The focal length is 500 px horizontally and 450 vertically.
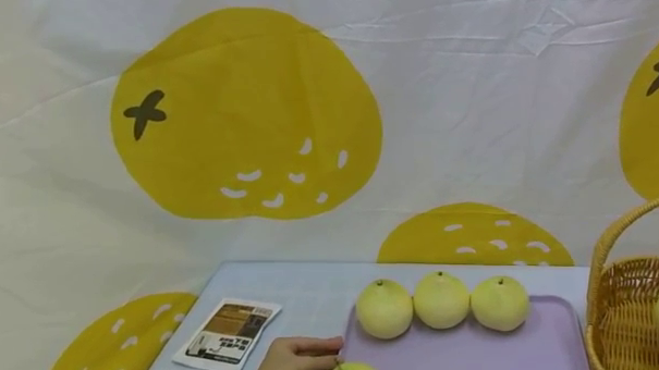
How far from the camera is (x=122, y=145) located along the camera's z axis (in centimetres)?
62.7

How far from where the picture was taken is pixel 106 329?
2.104ft

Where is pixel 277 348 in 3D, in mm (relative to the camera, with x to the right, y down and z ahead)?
(-58, 213, 607)

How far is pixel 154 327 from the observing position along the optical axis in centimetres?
72.1

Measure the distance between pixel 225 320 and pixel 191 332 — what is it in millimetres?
46

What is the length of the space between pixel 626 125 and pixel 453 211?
26.6cm

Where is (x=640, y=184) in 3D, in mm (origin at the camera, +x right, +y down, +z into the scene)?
(398, -1, 586)

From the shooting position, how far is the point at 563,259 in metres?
0.694

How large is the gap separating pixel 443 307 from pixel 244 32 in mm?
438

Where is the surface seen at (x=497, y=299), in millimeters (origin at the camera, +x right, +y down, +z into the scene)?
(206, 159, 593)

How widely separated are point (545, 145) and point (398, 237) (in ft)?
0.906

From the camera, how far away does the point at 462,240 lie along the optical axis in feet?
2.392

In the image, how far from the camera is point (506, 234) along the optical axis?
0.693 meters

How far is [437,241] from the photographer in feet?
2.451

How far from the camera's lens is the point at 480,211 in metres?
0.693

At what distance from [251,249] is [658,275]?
604 millimetres

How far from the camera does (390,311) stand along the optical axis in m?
0.629
